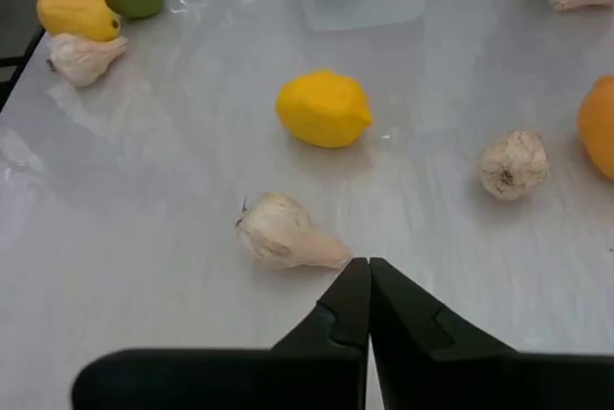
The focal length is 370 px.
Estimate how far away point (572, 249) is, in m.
0.22
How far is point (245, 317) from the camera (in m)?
0.21
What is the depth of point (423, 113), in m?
0.28
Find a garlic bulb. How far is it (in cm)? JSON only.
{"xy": [80, 58], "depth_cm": 30.4}
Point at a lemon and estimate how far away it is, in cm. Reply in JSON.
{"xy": [323, 112], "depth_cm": 23.9}
